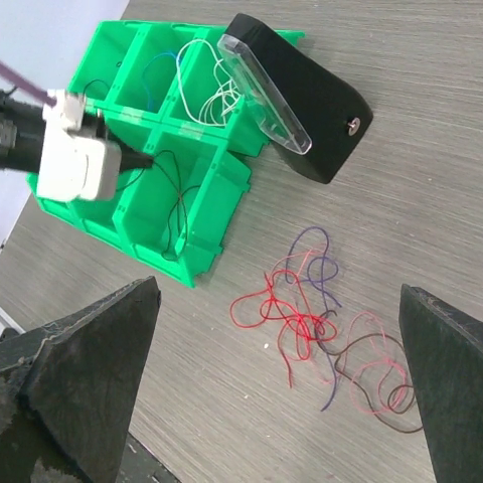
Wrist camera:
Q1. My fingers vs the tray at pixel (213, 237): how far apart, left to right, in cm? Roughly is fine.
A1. left: 9 cm

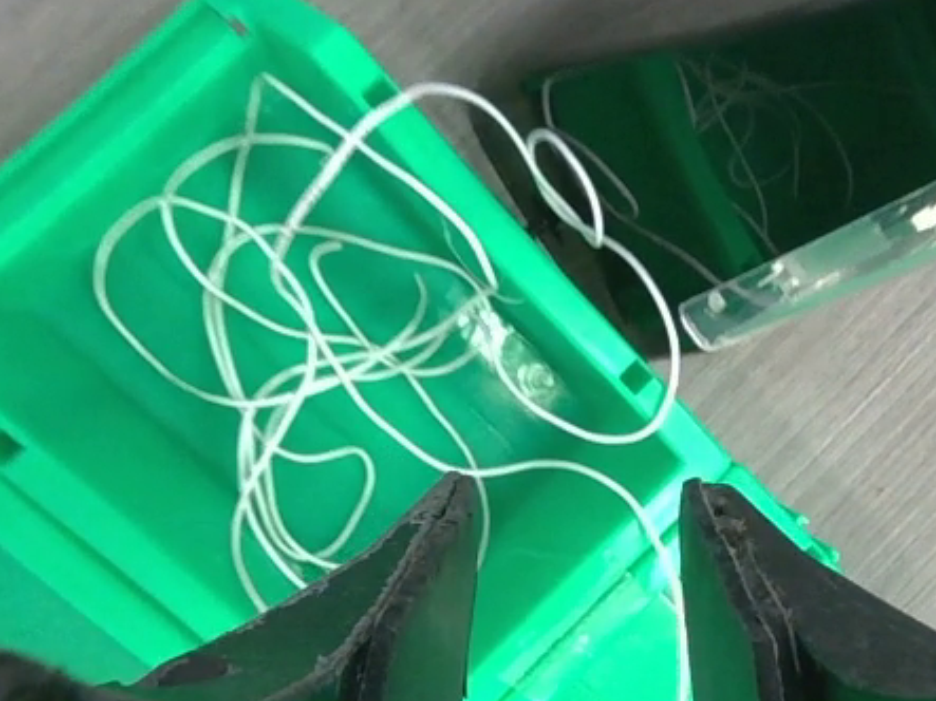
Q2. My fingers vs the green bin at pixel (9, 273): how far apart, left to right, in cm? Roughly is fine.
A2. left: 15 cm

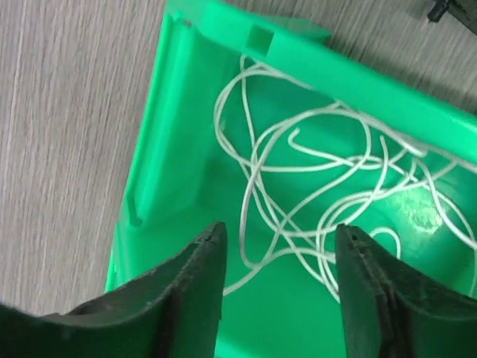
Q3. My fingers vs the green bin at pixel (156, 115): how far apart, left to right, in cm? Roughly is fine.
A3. left: 5 cm

